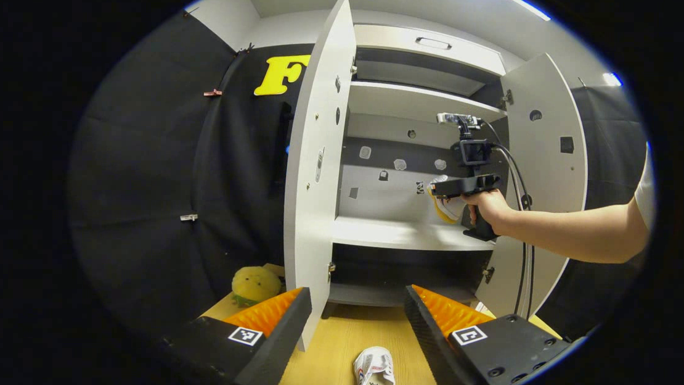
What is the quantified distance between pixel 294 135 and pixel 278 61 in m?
1.010

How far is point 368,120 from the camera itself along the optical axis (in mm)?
716

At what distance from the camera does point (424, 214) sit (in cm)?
70.5

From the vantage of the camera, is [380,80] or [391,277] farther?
[380,80]

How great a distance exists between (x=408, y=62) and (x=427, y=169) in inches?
18.14

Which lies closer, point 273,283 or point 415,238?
point 415,238

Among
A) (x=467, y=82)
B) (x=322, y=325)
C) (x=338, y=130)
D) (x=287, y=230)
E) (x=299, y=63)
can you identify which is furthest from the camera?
(x=299, y=63)

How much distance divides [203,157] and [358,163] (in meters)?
0.776

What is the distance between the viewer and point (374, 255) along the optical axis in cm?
70.2

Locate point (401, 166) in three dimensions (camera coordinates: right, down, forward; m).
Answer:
(0.222, -0.113, 0.709)

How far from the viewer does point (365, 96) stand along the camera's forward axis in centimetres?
54.5

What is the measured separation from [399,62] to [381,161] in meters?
0.430

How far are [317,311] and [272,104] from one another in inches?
37.30

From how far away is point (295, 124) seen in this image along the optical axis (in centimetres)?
20.3

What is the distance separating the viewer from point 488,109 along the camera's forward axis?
0.424 m

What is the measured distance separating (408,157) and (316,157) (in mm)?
532

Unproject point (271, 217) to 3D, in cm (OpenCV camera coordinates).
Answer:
(-32.1, 12.6, 84.5)

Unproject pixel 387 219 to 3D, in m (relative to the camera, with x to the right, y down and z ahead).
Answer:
(0.171, 0.116, 0.726)

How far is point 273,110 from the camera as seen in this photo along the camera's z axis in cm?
82.6

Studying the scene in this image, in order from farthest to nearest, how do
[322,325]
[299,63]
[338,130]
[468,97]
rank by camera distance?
[299,63] > [468,97] > [322,325] > [338,130]

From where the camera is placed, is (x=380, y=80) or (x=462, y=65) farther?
(x=380, y=80)

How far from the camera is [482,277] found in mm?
421

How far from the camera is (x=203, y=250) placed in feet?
2.657
